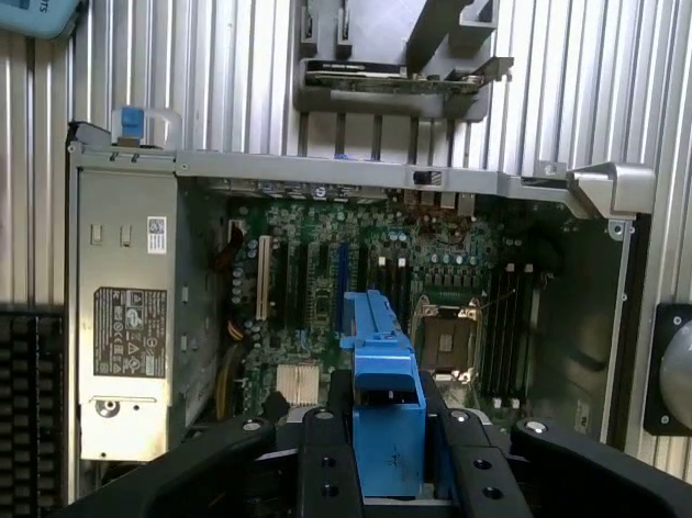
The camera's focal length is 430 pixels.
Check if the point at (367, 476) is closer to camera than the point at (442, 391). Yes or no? Yes
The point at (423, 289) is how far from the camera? Around 46.6 cm
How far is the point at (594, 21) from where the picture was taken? Around 46.9 cm
